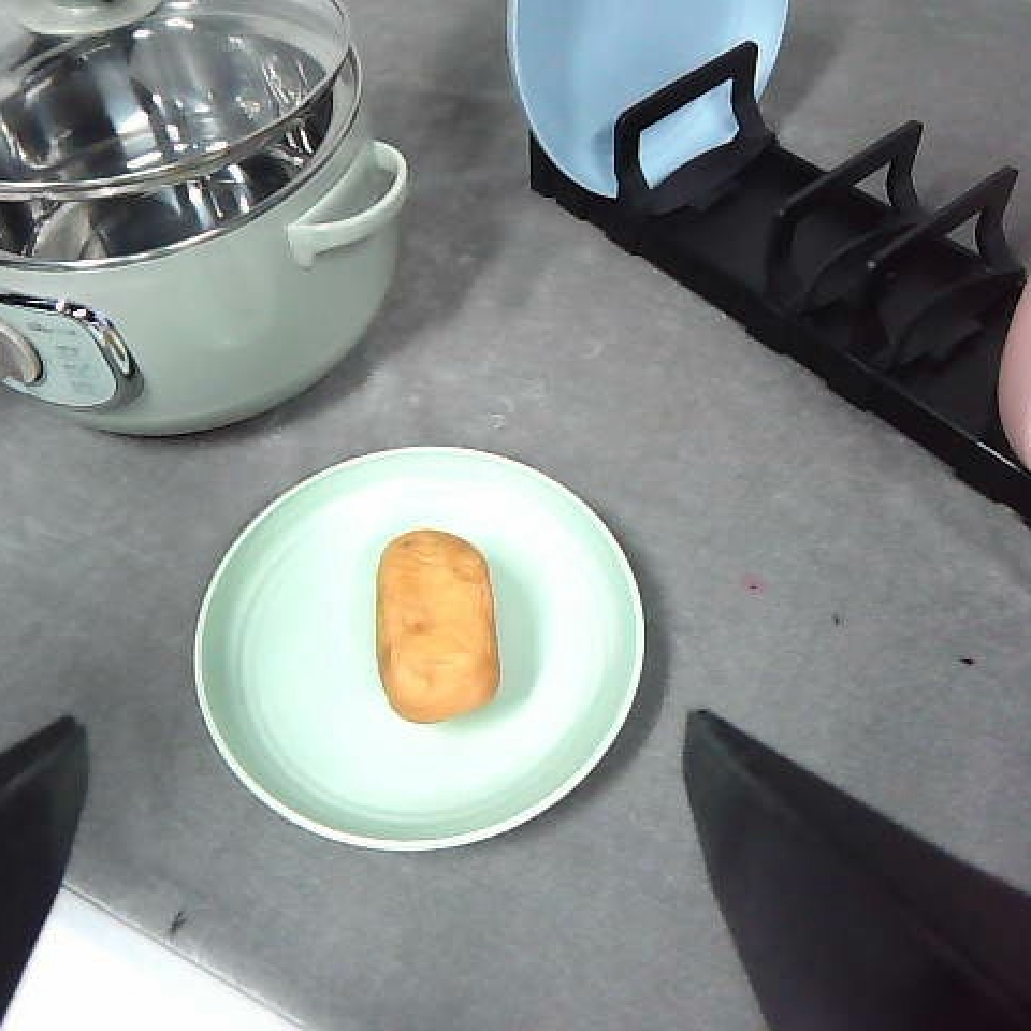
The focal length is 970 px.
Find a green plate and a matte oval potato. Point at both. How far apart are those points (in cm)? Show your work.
Green plate: pixel (303, 724), depth ~ 43.0 cm
Matte oval potato: pixel (437, 611), depth ~ 40.0 cm
Gap across the image ~ 7.8 cm
Depth gap = 43.0 - 40.0 = 3.0 cm
Distance = sqrt(gap across the image**2 + depth gap**2) = sqrt(7.8**2 + 3.0**2) = 8.4 cm
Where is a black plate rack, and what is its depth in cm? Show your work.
Pixel: (727, 220)
Opposite edges: (783, 353), (916, 156)
Size in the image = sqrt((916 - 783)**2 + (353 - 156)**2) = 238 px
Physical size ~ 13.1 cm
Distance = focal length * physical size / size in the image = 970 * 13.1 / 238 = 53.4 cm
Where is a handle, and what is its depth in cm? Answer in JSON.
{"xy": [312, 237], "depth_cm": 45.3}
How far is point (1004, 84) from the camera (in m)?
0.631
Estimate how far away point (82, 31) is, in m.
0.463
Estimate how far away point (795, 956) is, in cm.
9.8
